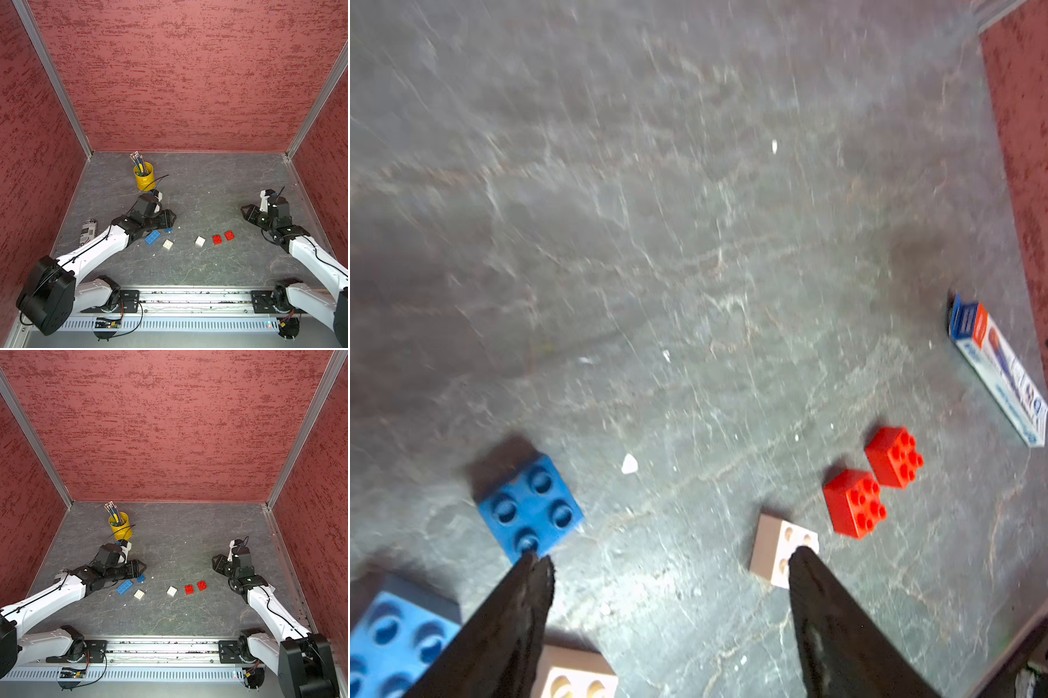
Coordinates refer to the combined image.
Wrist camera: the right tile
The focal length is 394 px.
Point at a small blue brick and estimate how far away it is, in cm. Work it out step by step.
Location: (530, 506)
Edges: (511, 480), (555, 547)
Span in pixels = sqrt((555 - 511)^2 + (547 - 480)^2) = 80 px
Actual span ≈ 3.2 cm
Distance from the camera = focal length * actual span / span in pixels = 394 * 3.2 / 80 = 15.8 cm
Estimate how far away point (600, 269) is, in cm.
21.1
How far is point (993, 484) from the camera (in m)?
0.41
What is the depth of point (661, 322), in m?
0.23
